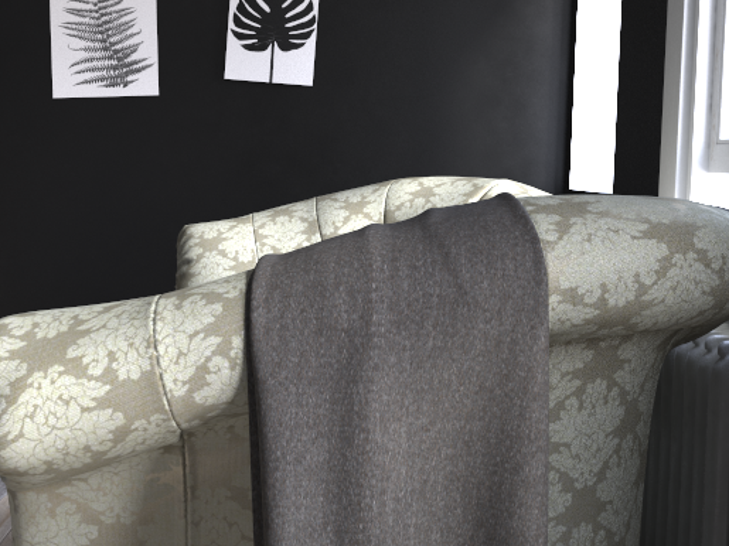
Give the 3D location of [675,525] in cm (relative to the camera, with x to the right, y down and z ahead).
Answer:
(74, 60, 294)

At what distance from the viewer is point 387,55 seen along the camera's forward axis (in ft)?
19.4

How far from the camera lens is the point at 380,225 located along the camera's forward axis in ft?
5.83

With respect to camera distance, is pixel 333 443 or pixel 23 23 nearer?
pixel 333 443

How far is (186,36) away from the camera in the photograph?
5.85 m

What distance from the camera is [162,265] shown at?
19.5 ft

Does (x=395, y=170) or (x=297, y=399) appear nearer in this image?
(x=297, y=399)

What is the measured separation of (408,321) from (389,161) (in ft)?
14.2

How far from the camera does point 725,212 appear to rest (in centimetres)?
196

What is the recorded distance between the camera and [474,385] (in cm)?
168

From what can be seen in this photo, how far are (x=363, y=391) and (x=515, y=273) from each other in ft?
0.84

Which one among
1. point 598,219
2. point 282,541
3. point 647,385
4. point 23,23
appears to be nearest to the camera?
point 282,541

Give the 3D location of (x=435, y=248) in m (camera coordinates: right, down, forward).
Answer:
(0.10, -0.03, 1.68)

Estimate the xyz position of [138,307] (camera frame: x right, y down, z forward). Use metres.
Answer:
(-0.30, 0.05, 1.72)

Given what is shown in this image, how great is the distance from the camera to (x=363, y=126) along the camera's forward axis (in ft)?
19.4

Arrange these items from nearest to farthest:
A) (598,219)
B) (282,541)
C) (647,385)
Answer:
(282,541), (598,219), (647,385)

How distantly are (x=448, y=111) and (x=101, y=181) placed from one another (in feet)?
5.34

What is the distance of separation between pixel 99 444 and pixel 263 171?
430 centimetres

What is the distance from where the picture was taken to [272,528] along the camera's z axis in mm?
1622

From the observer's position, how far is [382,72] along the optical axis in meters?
5.91

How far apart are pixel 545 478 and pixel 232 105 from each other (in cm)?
442

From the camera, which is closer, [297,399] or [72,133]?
[297,399]

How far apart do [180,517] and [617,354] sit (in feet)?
2.31
